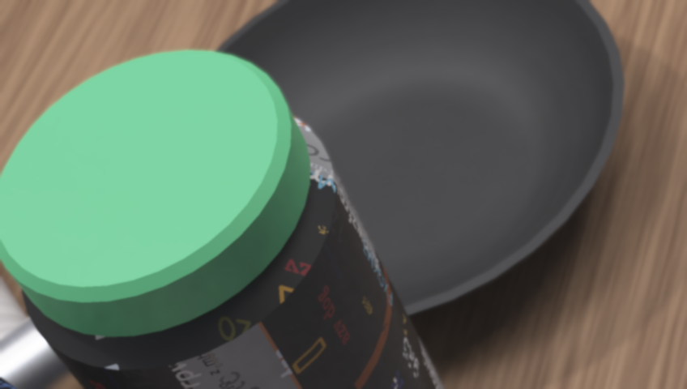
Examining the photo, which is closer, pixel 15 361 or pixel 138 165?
pixel 138 165

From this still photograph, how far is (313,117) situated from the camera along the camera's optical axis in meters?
0.501

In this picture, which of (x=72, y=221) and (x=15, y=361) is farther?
(x=15, y=361)

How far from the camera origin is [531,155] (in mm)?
464

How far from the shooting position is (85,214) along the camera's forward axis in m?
0.304

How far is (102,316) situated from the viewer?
295 mm

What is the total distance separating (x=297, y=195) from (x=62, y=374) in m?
0.169

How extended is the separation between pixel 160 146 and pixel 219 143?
0.012 metres

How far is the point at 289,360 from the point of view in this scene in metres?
0.311

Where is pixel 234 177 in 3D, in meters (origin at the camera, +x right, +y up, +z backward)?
(-0.020, 0.003, -0.298)

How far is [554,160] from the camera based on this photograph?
1.496ft

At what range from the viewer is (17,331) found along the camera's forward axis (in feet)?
1.492

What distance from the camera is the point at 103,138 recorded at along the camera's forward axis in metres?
0.316

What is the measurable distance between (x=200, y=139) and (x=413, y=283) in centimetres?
15.2

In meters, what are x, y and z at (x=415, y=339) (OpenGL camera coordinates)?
(0.016, -0.032, -0.357)

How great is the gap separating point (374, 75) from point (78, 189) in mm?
206

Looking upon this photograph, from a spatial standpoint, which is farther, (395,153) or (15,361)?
(395,153)
